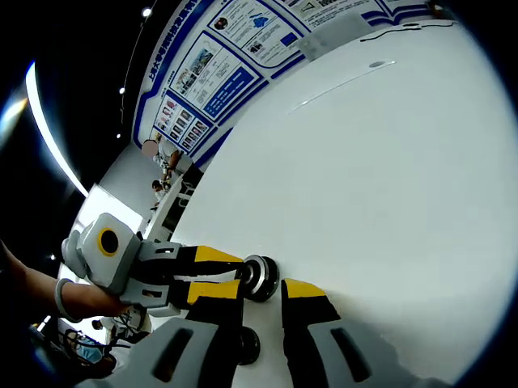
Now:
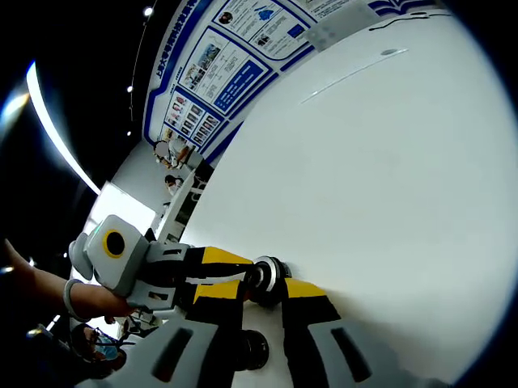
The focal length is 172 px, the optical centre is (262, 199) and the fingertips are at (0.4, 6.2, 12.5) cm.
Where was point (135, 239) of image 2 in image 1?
[128, 238]
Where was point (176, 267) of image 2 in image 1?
[169, 265]
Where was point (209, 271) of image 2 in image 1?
[201, 269]
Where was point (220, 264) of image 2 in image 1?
[212, 262]
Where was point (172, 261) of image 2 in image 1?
[165, 259]
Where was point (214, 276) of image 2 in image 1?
[205, 273]
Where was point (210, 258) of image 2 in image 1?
[202, 256]
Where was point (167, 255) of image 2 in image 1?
[160, 253]
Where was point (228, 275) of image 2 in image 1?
[220, 272]
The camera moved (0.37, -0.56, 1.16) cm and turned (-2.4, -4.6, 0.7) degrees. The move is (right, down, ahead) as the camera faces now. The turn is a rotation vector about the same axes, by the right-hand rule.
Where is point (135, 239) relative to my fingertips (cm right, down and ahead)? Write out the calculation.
Same point in image 1: (128, 238)
Lens distortion: too large to triangulate
Estimated depth ~ 14.2 cm
Right of the camera ~ -13.4 cm
Down from the camera ~ 4.3 cm
From the fingertips = (right, down, depth) - fingertips = (-13.4, 4.3, 14.2) - (0.4, 6.2, 12.5) = (-13.8, -1.9, 1.7) cm
Between the fingers? no
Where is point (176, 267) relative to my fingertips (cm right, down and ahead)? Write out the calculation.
Same point in image 1: (169, 265)
Lens distortion: too large to triangulate
Estimated depth ~ 14.6 cm
Right of the camera ~ -8.5 cm
Down from the camera ~ 6.7 cm
From the fingertips = (right, down, depth) - fingertips = (-8.5, 6.7, 14.6) - (0.4, 6.2, 12.5) = (-8.9, 0.5, 2.1) cm
Between the fingers? no
